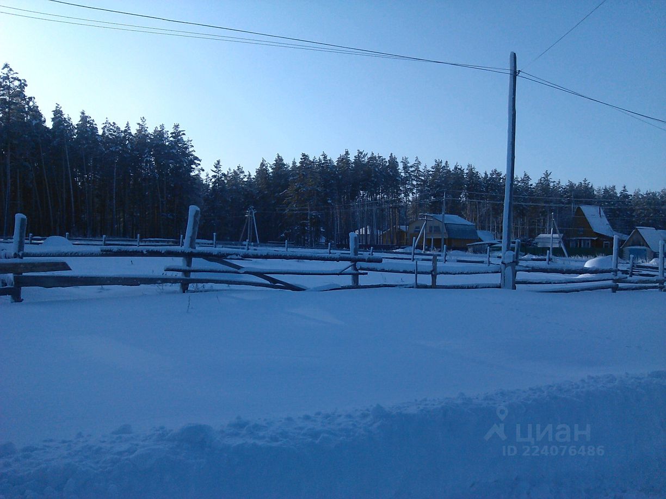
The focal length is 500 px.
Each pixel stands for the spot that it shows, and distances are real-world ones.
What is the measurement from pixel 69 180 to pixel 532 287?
56594 mm

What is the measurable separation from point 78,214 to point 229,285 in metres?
58.5

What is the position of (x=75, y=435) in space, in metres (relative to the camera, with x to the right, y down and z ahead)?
(-1.73, 1.25, 3.33)

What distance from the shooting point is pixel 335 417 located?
3807mm

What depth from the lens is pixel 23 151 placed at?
48375mm

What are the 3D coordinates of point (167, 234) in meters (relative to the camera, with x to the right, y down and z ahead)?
(-21.05, -1.98, 63.19)

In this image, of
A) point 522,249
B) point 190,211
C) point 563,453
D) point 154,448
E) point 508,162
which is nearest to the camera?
point 154,448

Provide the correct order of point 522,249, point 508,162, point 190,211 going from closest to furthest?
point 190,211 < point 508,162 < point 522,249

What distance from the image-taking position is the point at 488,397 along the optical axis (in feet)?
14.4

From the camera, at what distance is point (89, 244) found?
30016mm

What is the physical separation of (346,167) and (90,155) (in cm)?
3663

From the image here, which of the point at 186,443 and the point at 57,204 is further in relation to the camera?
the point at 57,204

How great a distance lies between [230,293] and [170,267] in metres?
1.12

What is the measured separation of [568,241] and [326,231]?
122ft

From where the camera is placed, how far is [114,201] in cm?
5775

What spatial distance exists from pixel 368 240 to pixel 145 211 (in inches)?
1315

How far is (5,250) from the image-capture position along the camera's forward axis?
811 cm

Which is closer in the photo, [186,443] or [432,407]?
[186,443]

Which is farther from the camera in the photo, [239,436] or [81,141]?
[81,141]

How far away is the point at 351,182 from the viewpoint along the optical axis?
7931 centimetres

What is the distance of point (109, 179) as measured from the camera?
60.7 metres

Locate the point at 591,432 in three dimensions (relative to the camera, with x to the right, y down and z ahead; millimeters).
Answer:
(2227, 1576, 4266)

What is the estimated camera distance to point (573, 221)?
2992 inches
